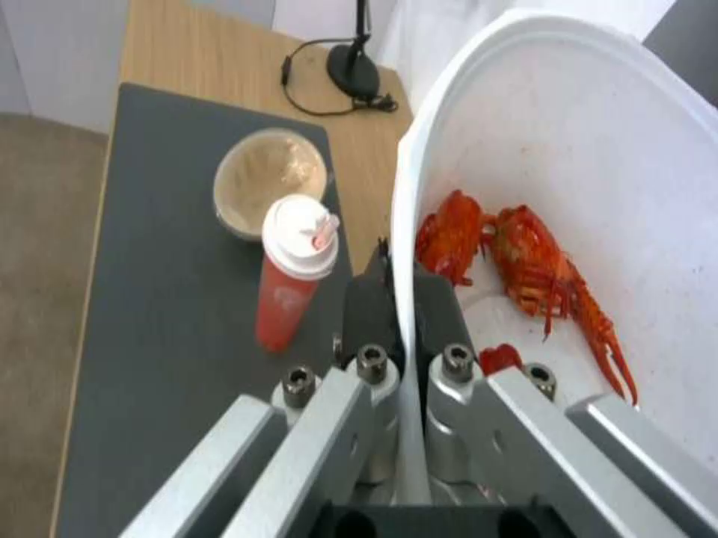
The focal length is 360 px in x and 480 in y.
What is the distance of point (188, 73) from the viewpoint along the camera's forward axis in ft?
2.403

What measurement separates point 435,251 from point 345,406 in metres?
0.116

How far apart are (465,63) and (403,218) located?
0.065 metres

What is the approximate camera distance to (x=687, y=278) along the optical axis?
19.0cm

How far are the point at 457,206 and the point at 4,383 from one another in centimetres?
136.8

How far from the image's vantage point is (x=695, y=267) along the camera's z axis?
0.188 metres

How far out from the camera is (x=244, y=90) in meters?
0.775

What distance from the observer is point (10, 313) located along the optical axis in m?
1.088

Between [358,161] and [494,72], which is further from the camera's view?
[358,161]

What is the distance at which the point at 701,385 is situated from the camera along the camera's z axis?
0.188 metres

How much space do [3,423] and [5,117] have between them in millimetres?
885

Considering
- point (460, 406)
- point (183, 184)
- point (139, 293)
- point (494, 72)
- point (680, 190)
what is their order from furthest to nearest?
point (183, 184) > point (139, 293) > point (680, 190) > point (494, 72) > point (460, 406)

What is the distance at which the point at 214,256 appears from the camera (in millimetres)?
579

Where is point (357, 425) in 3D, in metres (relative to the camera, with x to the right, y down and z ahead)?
(-0.001, 0.026, 0.078)

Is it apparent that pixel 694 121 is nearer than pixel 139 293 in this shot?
Yes

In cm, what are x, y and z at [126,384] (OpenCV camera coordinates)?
(-29.6, 11.1, 45.4)

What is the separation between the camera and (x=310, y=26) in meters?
1.293

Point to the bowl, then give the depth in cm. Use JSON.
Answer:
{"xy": [597, 186], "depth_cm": 19.8}
